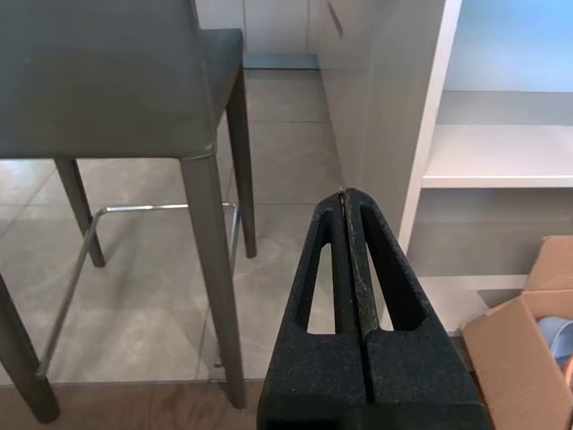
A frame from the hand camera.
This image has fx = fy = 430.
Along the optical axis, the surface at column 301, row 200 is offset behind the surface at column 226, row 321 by 71.3 centimetres.
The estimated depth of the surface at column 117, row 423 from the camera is 81.7 centimetres.
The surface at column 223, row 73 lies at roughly 65.2 centimetres from the camera.
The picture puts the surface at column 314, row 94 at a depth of 209.7 centimetres.
